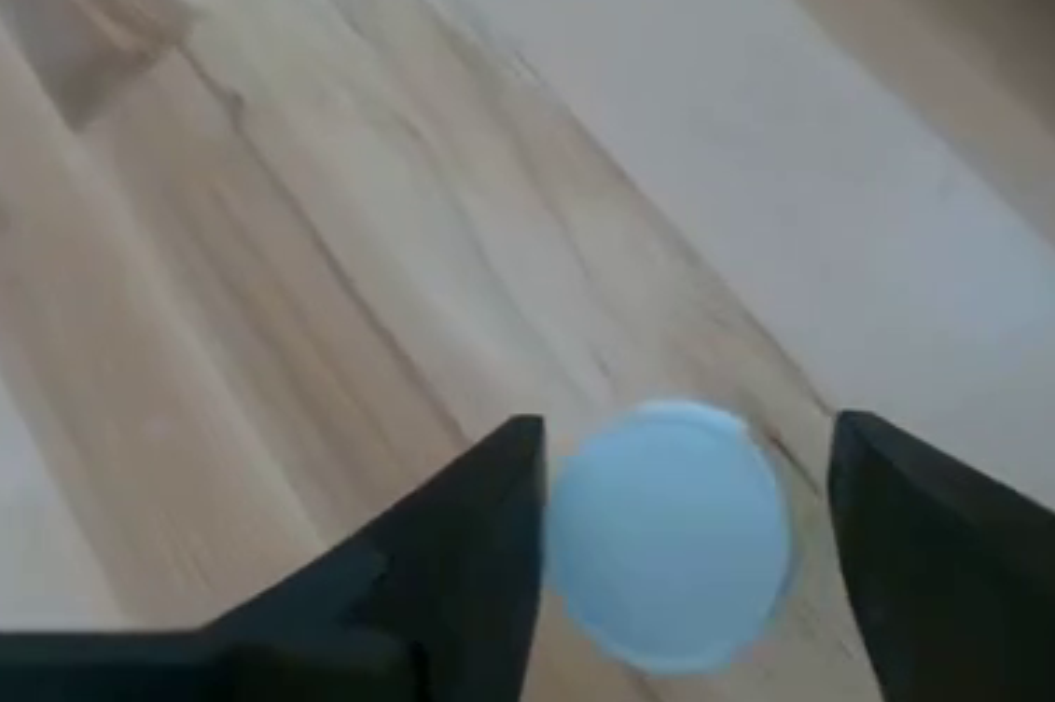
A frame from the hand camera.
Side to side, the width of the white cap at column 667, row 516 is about 24 millimetres.
